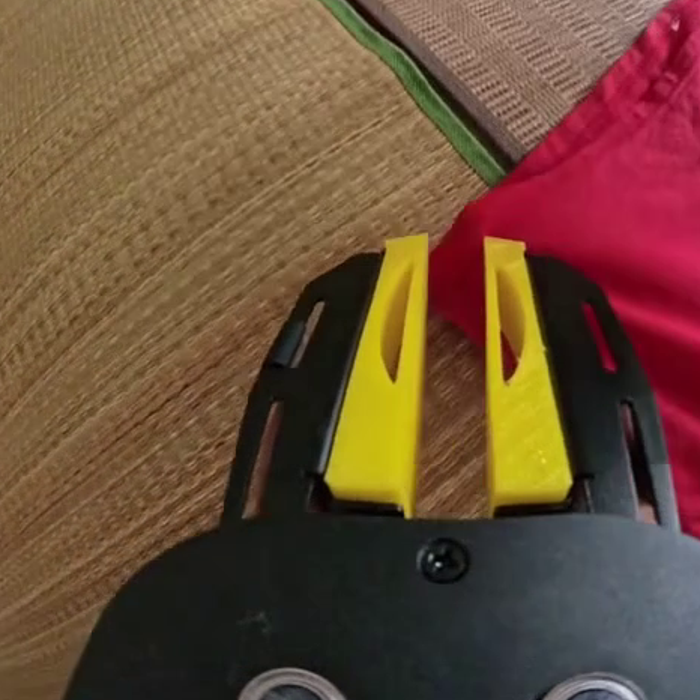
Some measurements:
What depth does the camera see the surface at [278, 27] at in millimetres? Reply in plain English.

The distance from the camera to the surface at [278, 27] is 228 millimeters.

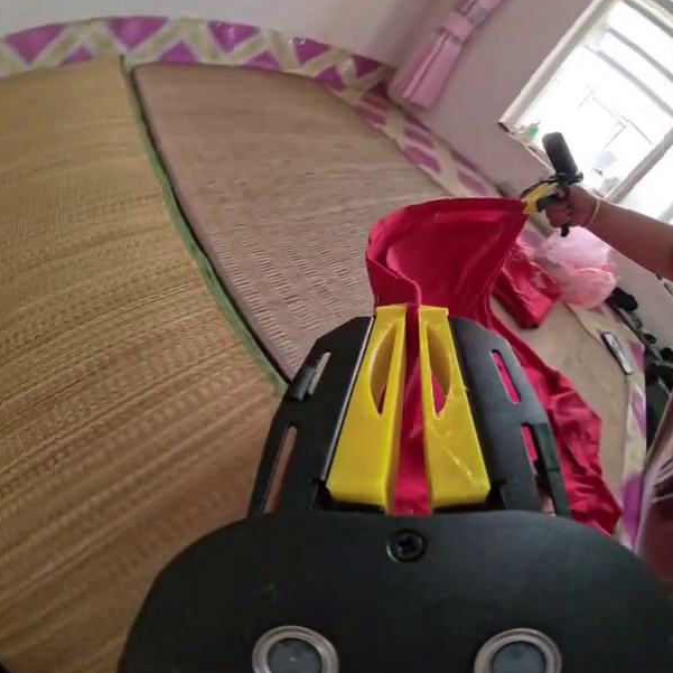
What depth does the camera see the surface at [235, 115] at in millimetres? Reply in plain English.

The distance from the camera to the surface at [235, 115] is 687 millimeters.

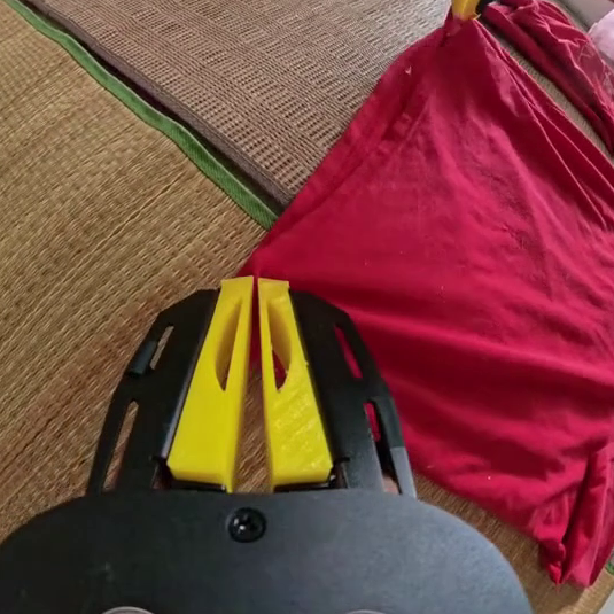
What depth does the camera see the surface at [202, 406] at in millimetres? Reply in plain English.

The distance from the camera to the surface at [202, 406] is 74 millimeters.

